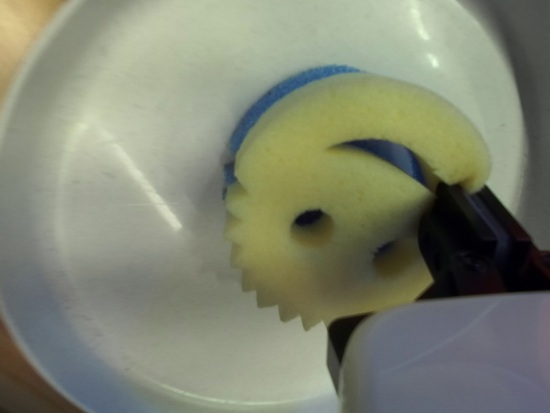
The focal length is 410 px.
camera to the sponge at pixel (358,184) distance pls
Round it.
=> It's roughly 5 inches from the lens.
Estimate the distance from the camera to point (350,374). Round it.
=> Estimated at 3 inches.
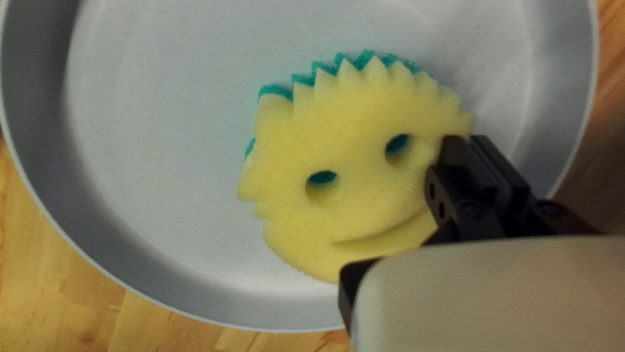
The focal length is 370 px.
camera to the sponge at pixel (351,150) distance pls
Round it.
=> It's roughly 6 inches from the lens.
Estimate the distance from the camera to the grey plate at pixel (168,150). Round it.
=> Estimated at 7 inches.
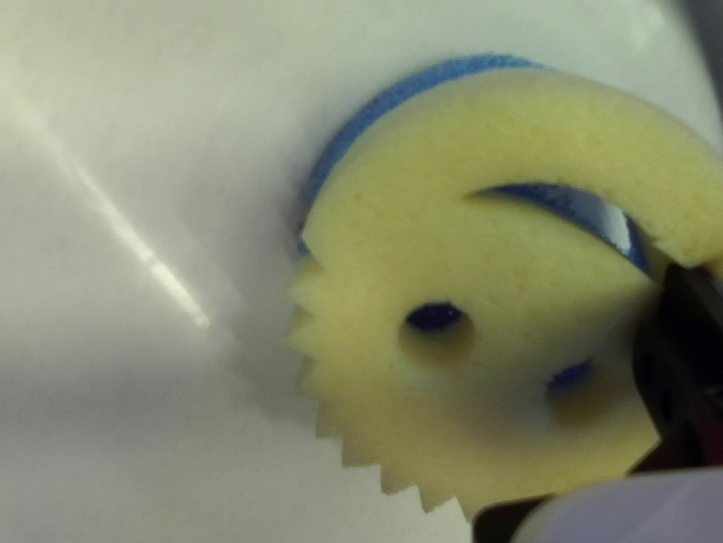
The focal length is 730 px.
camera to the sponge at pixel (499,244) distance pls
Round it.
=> It's roughly 5 inches from the lens.
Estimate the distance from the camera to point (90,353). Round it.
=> Estimated at 7 inches.
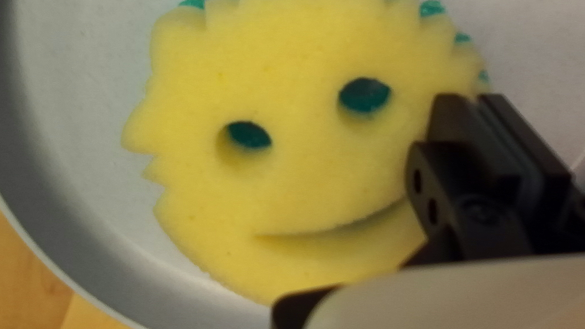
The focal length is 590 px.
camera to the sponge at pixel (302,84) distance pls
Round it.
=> It's roughly 6 inches from the lens.
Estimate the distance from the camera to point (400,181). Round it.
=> Estimated at 7 inches.
